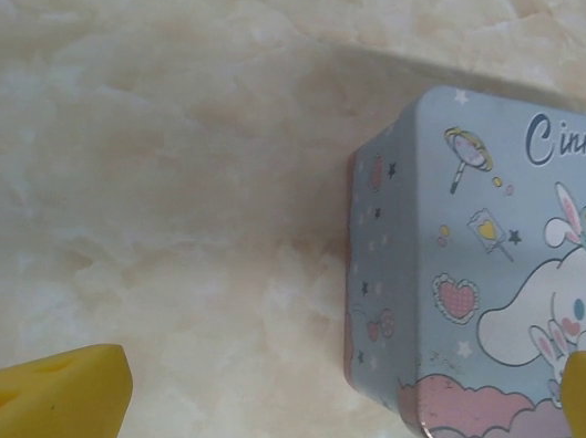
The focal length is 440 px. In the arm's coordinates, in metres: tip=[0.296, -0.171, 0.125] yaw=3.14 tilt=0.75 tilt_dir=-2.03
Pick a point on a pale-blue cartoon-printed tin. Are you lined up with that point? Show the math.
Pale-blue cartoon-printed tin: at (525, 235)
Going straight down, the gripper lands at: (249, 333)
Error right in the image ≈ 0.088 m
Error up in the image ≈ 0.039 m
Image right, in the arm's axes = (cos(yaw), sin(yaw)) = (cos(3.14), sin(3.14)) = (-1.000, 0.002)
Image up, in the arm's axes = (-sin(yaw), cos(yaw)) = (-0.002, -1.000)
Move = error right * image right + error up * image up = 0.088 * (-1.000, 0.002) + 0.039 * (-0.002, -1.000) = (-0.088, -0.039) m
Target = tip + move = (0.296, -0.171) + (-0.088, -0.039) = (0.208, -0.210) m
Distance to move = sqrt((-0.088)^2 + (-0.039)^2) = 0.096 m
Lined up (within 0.02 m)? 0.096 >= 0.02, so no
